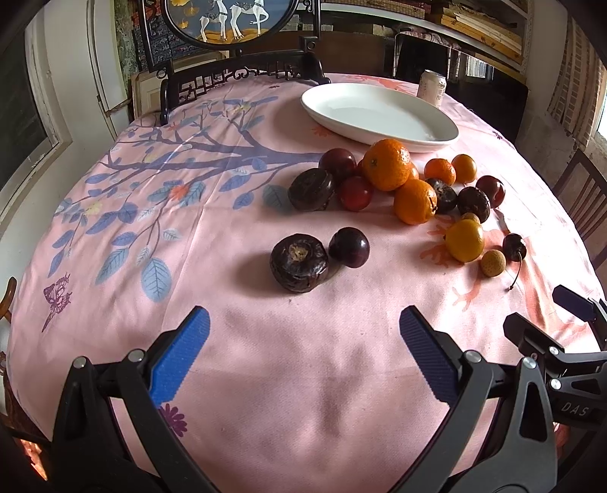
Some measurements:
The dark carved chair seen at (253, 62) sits 41.3 cm from the camera.
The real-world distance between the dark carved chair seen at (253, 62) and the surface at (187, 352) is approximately 56.9 cm.
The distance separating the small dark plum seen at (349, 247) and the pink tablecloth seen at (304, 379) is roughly 8.8 cm.
